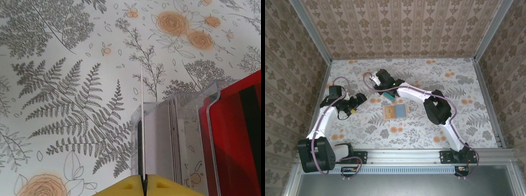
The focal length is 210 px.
What's the z-distance of point 97,165 from the camera?
18.6 cm.
what depth is point 141,33 at
25.4 cm.
For this image, determine the depth of point 60,23.
25.1 cm.
Let me know the depth of point 111,27.
25.4 cm.
Quick one: point 14,119 or point 203,188, which is farther out from the camera?
Point 14,119.
Distance of point 60,23 relative to point 15,73?
7.9 cm.
